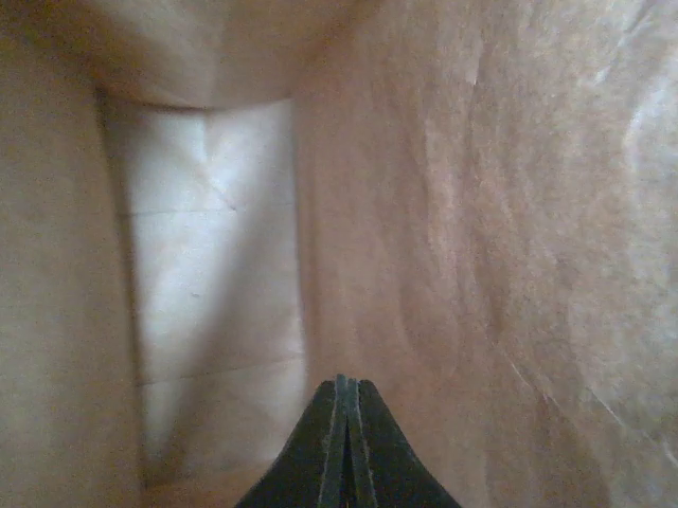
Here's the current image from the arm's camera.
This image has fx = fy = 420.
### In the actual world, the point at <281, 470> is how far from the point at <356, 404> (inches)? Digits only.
1.0

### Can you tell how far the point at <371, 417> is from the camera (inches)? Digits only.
2.9

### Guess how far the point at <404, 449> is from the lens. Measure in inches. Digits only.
2.5

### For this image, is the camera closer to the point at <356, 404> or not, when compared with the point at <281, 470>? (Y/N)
N

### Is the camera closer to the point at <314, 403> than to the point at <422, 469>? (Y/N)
N

